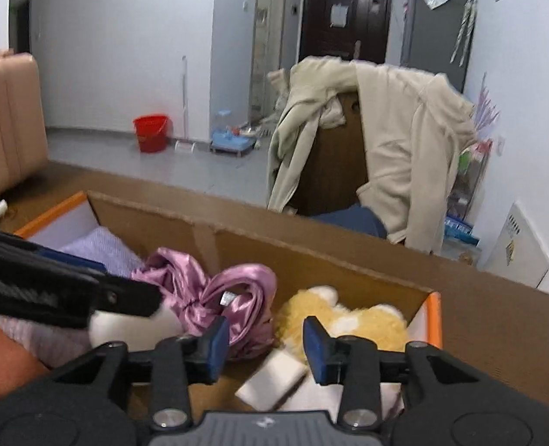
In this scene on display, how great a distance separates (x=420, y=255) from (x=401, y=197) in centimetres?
45.1

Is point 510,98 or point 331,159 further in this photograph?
point 510,98

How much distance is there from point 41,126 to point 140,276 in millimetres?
431

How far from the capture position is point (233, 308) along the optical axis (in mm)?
192

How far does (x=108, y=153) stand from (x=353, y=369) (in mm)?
3044

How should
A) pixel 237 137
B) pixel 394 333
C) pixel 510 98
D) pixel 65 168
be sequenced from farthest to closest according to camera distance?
pixel 237 137 → pixel 510 98 → pixel 65 168 → pixel 394 333

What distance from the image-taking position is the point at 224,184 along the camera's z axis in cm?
219.4

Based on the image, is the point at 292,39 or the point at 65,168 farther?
the point at 292,39

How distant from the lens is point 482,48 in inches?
63.31

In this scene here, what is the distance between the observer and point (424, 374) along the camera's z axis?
7.1cm

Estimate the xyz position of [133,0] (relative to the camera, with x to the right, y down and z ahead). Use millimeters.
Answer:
(-1231, -2035, 2187)

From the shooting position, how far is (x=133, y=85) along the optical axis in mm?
2631

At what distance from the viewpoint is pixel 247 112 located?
3229mm

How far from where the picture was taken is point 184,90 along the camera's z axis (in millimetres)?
2507

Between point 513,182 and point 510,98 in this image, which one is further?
point 510,98

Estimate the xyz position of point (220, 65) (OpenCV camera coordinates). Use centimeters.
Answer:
(-44.4, -133.9, 248.4)

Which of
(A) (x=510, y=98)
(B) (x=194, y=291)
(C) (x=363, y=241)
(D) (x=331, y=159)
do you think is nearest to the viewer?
(B) (x=194, y=291)

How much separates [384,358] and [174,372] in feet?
0.207

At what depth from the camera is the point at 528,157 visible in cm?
92.2

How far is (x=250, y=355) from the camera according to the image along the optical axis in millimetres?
205

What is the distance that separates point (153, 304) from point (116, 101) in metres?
3.281

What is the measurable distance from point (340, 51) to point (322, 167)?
3740 millimetres

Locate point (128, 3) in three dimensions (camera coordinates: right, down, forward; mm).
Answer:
(-1294, -2031, 2216)
